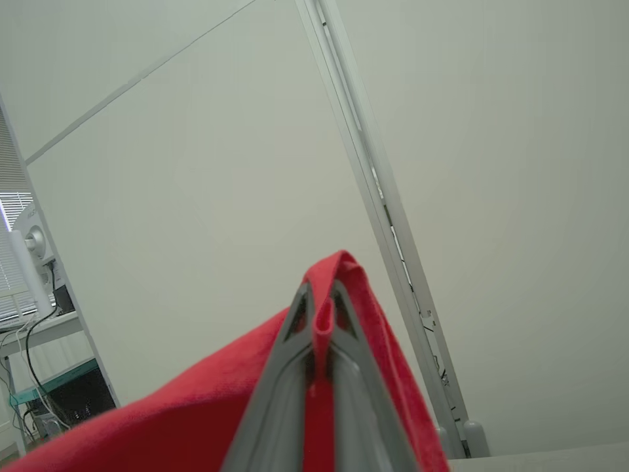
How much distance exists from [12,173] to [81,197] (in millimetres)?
2520

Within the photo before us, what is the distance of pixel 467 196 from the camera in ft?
2.04

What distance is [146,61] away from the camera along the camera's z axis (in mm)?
820

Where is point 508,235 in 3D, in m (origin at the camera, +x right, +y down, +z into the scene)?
(0.363, -0.001, 0.600)

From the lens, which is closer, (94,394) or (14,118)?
(14,118)

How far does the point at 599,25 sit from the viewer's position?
1.716 ft

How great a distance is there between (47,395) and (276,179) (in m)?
1.59

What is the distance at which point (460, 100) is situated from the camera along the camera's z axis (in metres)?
0.61

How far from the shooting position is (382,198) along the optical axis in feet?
2.23

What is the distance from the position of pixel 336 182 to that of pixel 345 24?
306 millimetres

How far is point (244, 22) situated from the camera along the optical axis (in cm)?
72.9

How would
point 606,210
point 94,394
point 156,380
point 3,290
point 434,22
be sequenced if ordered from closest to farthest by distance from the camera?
point 606,210
point 434,22
point 156,380
point 94,394
point 3,290

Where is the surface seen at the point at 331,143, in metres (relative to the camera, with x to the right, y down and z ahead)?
(0.035, -0.193, 0.691)

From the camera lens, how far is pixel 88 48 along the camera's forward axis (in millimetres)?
878

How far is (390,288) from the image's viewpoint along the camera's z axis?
0.68 m

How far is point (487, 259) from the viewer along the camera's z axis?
617 millimetres

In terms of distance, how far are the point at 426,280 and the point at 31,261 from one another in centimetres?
128.3

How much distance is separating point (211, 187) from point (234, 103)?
0.657 feet

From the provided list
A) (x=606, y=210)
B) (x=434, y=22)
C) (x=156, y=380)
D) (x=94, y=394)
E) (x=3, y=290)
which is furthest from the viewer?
(x=3, y=290)

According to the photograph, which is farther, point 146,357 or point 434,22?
point 146,357

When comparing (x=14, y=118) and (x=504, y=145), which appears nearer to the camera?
(x=504, y=145)

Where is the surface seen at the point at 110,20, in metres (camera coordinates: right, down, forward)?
(-0.517, -0.545, 0.841)

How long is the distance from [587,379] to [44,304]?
1.57m
